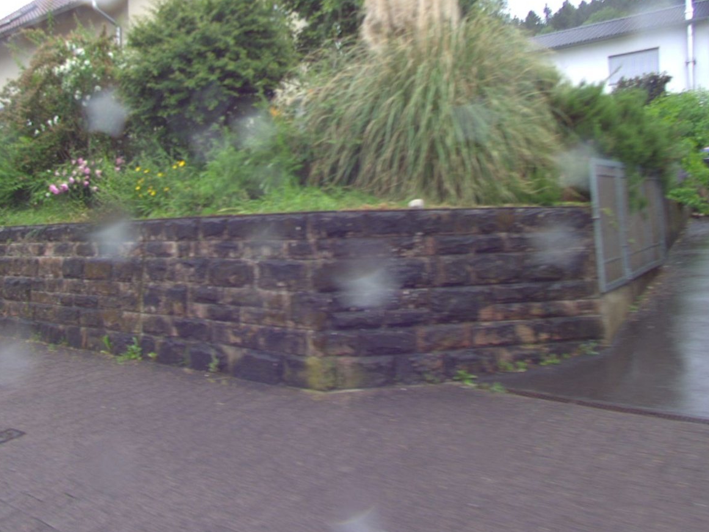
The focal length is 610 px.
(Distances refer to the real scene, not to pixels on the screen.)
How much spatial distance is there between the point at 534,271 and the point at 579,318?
0.63m

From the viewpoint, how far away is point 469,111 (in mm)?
6472

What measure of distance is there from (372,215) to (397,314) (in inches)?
32.4

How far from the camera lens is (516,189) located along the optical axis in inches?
240

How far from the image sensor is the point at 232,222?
18.2 feet

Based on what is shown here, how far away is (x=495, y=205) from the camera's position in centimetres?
603

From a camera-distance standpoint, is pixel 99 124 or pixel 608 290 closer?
pixel 608 290

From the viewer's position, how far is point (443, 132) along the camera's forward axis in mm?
6422

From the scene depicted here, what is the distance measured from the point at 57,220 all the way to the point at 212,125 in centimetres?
259

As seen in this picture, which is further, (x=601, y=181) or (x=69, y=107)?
(x=69, y=107)

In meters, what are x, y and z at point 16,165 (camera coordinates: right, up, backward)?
(-5.33, 1.54, -8.91)

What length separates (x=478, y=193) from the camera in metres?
6.08

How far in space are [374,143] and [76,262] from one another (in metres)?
3.67

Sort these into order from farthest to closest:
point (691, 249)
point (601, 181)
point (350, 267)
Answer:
point (691, 249)
point (601, 181)
point (350, 267)

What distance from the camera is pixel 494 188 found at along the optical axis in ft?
20.3

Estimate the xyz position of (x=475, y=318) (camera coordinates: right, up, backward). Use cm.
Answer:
(101, -43, -548)

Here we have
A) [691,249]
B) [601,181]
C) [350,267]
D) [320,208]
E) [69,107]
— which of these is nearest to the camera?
[350,267]

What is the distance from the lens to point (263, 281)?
5.31m

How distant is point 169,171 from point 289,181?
2.14 metres

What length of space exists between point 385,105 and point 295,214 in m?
1.82

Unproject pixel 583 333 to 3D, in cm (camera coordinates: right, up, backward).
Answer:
(199, -57, -582)

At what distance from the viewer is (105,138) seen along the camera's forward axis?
874cm
